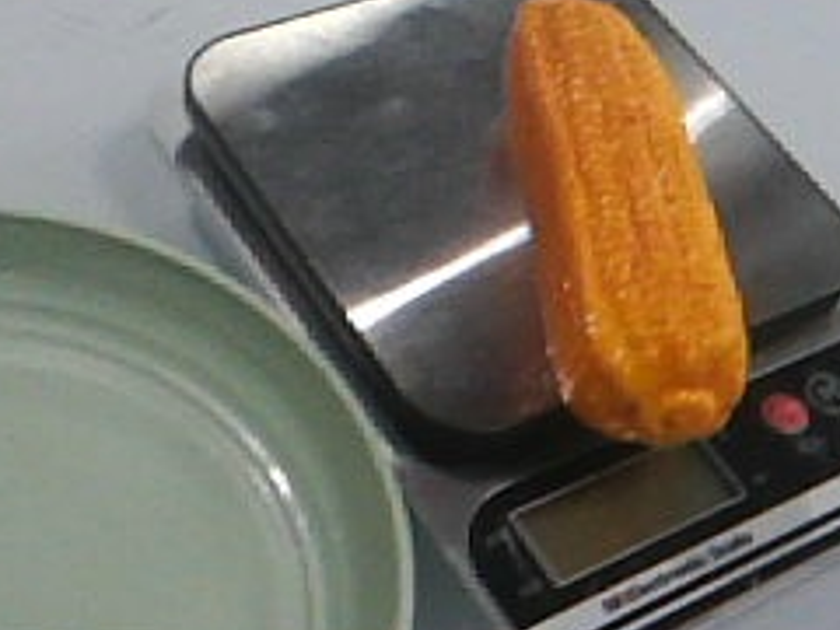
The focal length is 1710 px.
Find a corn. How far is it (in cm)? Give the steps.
Location: (635, 267)
Edges: (532, 233), (711, 198)
Apparent size = √((711 - 532)² + (233 - 198)²) = 182 px
Actual size ≈ 4.1 cm
Depth = focal length × actual size / apparent size = 1710 × 4.1 / 182 = 38.5 cm
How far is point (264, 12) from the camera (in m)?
0.510
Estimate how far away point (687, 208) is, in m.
0.380
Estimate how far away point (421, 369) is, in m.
0.386
